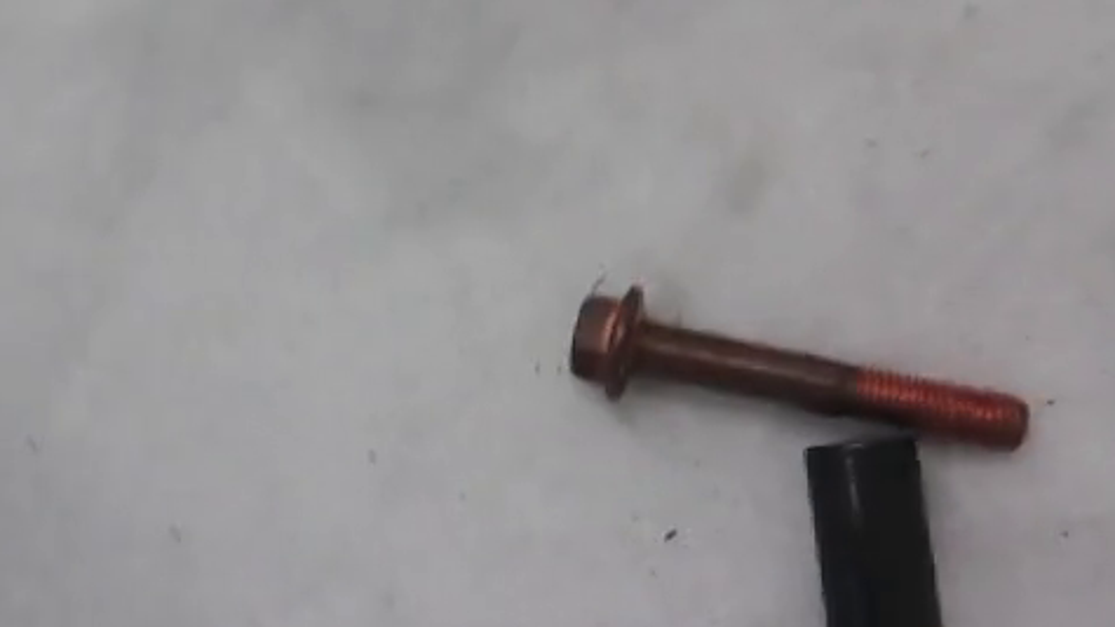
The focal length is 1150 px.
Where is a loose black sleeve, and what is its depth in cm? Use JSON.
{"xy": [872, 545], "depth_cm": 18.0}
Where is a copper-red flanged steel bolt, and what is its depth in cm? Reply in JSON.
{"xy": [792, 376], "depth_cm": 18.9}
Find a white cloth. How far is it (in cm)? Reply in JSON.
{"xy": [184, 233], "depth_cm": 21.9}
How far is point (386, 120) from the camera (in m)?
0.212
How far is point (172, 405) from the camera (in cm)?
21.8
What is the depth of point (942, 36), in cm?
19.2
